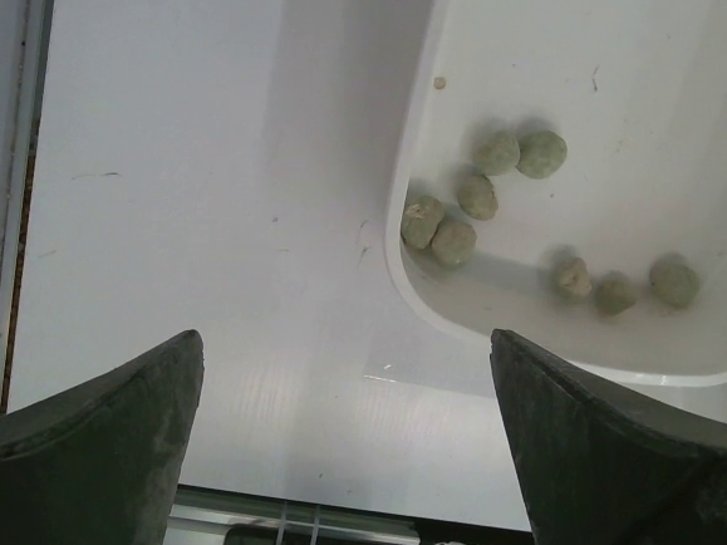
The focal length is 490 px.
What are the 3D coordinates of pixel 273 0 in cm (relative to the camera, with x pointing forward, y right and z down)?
(31.3, -5.8, -17.5)

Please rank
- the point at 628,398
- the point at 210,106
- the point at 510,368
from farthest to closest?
the point at 210,106, the point at 510,368, the point at 628,398

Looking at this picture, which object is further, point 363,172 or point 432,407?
point 432,407

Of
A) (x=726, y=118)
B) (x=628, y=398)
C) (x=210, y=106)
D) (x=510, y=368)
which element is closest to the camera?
(x=628, y=398)

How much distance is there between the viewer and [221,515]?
1.226 feet

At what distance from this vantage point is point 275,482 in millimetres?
376

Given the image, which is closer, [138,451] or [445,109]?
[138,451]

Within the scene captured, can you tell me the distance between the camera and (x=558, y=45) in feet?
1.10

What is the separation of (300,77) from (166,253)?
0.15 m

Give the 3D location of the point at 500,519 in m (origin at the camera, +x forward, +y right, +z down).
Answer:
(0.406, 0.115, 0.207)

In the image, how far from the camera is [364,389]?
0.37 metres

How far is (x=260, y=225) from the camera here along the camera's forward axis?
0.34 meters

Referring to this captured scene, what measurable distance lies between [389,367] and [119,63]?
277 mm

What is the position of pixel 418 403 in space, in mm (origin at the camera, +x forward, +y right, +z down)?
(377, 43, 101)

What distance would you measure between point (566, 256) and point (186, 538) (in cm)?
36.4

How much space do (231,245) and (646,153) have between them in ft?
1.00

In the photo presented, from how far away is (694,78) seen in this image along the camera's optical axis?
352mm

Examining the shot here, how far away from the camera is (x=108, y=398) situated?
0.09m

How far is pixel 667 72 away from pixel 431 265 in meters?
0.22

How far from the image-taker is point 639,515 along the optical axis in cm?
7.4

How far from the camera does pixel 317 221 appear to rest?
0.34m

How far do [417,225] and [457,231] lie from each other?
0.03 metres

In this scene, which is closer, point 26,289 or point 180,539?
point 26,289
